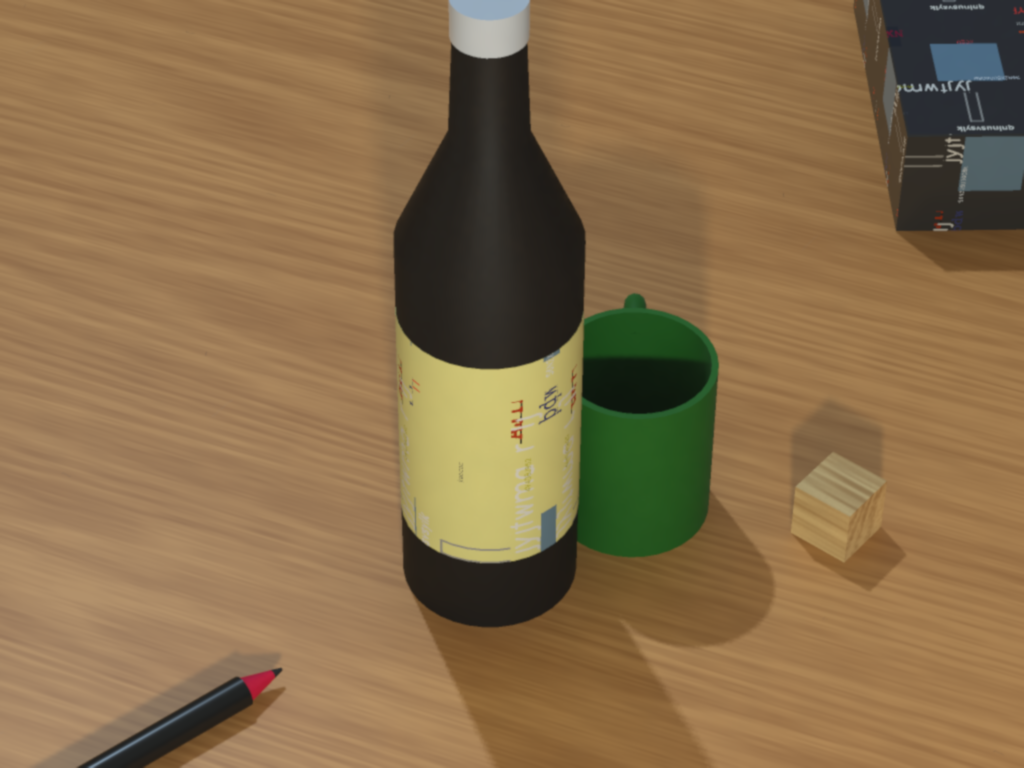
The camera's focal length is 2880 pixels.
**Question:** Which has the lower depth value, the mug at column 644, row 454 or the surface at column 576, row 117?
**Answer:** The mug at column 644, row 454 is the nearer one.

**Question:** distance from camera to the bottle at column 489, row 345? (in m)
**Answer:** Estimated at 1.12m.

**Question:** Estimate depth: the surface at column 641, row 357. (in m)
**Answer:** Its depth is about 1.28m.

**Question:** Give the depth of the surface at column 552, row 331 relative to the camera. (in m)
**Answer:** I'd say 1.13m.

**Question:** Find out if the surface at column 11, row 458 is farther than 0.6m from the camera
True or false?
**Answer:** True.

